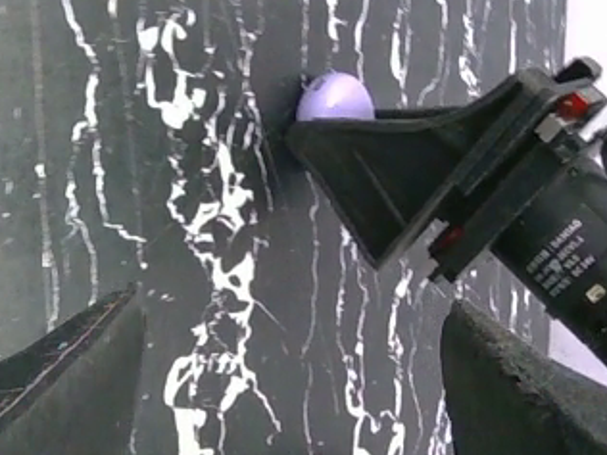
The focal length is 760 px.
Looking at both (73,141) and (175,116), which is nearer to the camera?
(73,141)

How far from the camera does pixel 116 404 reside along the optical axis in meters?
0.12

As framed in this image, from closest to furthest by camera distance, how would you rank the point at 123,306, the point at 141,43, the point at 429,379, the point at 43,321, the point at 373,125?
the point at 123,306, the point at 43,321, the point at 141,43, the point at 373,125, the point at 429,379

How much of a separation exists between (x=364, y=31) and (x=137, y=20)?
0.536ft

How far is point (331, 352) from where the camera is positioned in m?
0.40

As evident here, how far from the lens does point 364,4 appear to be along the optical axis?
0.40 m

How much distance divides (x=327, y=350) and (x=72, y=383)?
30.7cm

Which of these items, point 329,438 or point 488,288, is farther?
point 488,288

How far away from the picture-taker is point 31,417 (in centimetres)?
8.6

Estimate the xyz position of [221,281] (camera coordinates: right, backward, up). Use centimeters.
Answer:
(-3.5, -32.1, -2.3)

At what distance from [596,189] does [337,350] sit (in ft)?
0.56

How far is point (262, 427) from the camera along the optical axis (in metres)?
0.36

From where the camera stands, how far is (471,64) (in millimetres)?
523

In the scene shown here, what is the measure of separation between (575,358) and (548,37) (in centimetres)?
32.8

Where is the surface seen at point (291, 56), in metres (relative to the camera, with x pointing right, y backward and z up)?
(-0.006, -0.346, 0.079)

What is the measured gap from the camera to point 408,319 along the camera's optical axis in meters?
0.48

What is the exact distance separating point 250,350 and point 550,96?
0.557 feet

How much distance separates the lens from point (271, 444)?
36.6 cm

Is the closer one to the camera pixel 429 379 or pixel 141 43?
pixel 141 43

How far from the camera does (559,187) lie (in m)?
0.29

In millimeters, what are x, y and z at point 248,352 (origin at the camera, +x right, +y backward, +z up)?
(-25, -342, -56)

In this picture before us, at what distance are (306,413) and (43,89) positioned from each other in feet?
0.73

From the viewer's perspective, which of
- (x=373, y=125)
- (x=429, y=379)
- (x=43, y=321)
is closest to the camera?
(x=43, y=321)
